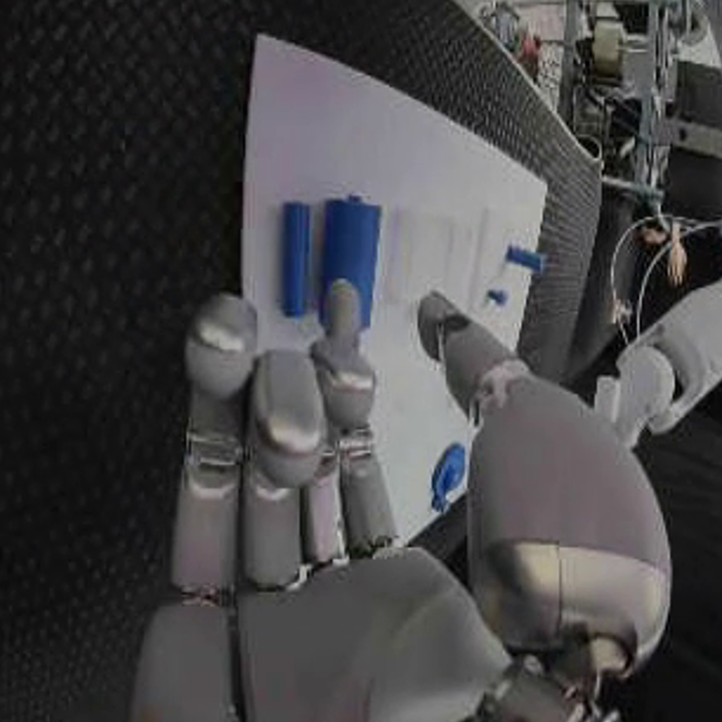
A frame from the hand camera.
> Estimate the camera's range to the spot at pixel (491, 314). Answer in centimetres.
33.7 cm
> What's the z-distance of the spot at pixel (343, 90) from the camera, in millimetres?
166 mm
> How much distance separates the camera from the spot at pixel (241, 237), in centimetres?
16.2 cm
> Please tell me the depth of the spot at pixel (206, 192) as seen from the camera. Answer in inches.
5.7 in
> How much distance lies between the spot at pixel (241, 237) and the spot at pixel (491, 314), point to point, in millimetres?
277 mm
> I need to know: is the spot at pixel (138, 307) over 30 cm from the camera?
no
